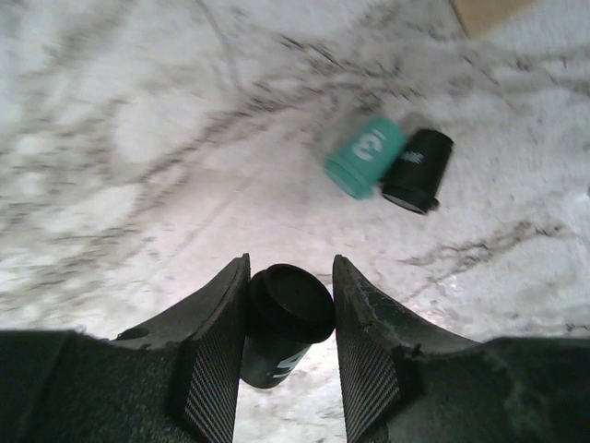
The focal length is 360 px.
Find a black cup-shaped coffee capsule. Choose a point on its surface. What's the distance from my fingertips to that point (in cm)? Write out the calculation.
Where the fingertips would meet: at (283, 267), depth ≈ 14.9 cm
Black cup-shaped coffee capsule: at (291, 314), depth ≈ 12.0 cm
Ahead = object depth - fingertip depth = 12.0 - 14.9 = -2.9 cm
Right of the fingertips ≈ 0.4 cm
Down from the fingertips ≈ 1.2 cm
Distance = √(ahead² + right² + down²) = √((-2.9)² + 0.4² + 1.2²) = 3.2 cm
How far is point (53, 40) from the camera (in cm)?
22.9
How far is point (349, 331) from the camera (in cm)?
9.7
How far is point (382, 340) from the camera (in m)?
0.068
